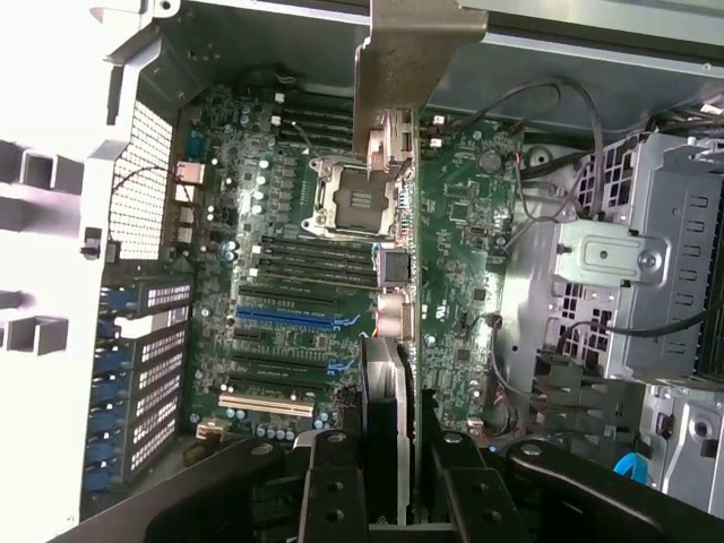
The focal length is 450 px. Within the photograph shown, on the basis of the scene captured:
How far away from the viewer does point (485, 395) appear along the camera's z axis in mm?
421

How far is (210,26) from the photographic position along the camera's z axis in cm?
29.7

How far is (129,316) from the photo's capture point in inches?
11.89

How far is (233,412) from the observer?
1.344 feet

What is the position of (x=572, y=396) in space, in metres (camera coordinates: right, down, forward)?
(0.166, 0.094, 0.347)

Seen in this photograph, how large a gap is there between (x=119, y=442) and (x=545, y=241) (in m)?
0.40

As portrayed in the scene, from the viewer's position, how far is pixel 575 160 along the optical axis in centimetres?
43.0

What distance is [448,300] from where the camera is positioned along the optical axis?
16.41 inches

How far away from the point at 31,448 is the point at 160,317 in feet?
0.76

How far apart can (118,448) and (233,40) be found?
30.0 centimetres

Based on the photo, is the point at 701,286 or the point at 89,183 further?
the point at 701,286

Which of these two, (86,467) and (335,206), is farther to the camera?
(335,206)

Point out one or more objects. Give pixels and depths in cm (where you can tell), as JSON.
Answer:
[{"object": "gpu", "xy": [396, 362]}, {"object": "green motherboard", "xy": [453, 226], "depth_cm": 41.5}, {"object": "processor socket", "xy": [352, 196], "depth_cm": 40.9}]

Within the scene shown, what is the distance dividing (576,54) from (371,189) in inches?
7.63

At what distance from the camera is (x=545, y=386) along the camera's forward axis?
35.9 cm

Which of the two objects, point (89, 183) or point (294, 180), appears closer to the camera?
point (89, 183)

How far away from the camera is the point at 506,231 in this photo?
1.365ft

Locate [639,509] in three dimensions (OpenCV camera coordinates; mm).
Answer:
(51, 43, 81)
